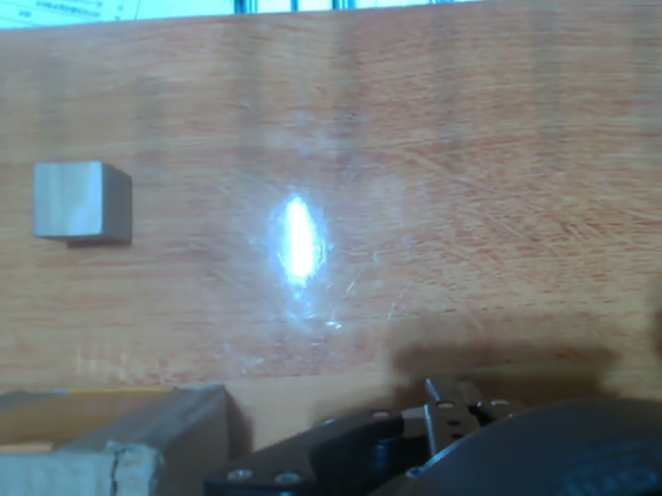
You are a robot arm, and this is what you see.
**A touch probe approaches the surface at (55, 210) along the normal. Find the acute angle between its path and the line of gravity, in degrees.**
approx. 0°

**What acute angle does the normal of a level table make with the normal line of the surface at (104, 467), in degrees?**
approx. 4°

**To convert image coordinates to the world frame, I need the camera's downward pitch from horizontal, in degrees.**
approx. 85°

